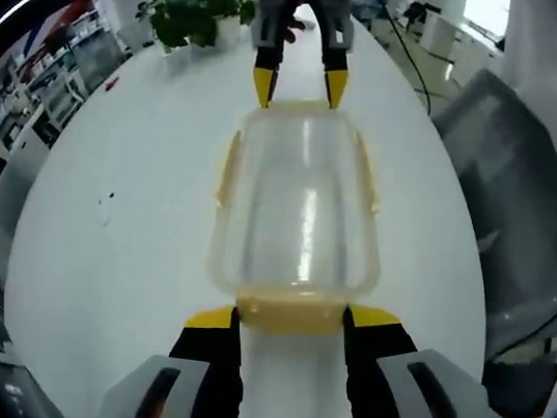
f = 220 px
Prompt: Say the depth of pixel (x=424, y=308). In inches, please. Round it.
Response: 8 in from the camera.

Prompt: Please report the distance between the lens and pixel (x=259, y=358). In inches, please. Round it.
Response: Somewhere near 8 in.

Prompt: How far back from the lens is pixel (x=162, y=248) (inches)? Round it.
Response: I'd estimate 10 in.

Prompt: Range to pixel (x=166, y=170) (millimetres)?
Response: Its depth is about 318 mm.

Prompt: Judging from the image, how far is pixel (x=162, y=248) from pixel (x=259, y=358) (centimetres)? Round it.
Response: 18 cm

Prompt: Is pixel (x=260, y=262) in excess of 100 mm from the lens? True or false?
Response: True.

